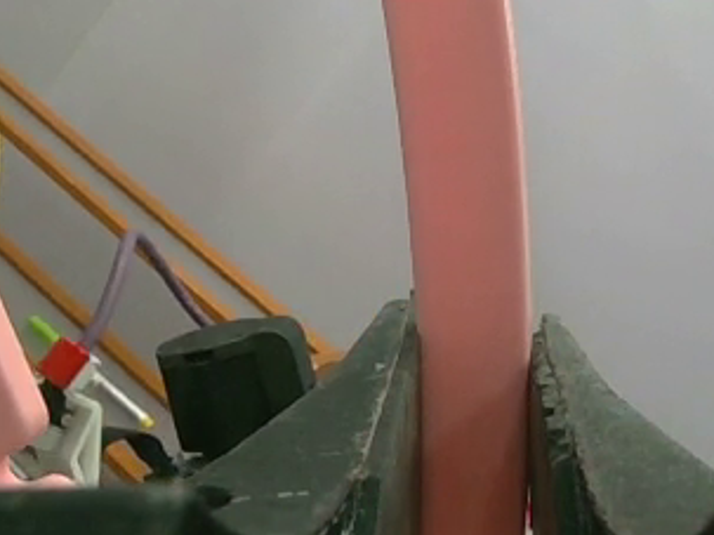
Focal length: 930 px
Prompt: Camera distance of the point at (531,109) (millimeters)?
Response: Roughly 804 mm

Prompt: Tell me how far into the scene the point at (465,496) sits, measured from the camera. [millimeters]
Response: Roughly 127 mm

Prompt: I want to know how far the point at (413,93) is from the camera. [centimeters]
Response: Roughly 11.5 cm

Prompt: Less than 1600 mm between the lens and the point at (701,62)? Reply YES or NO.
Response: YES

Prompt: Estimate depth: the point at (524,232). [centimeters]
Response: Roughly 12.0 cm

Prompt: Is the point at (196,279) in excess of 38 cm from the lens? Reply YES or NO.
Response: YES

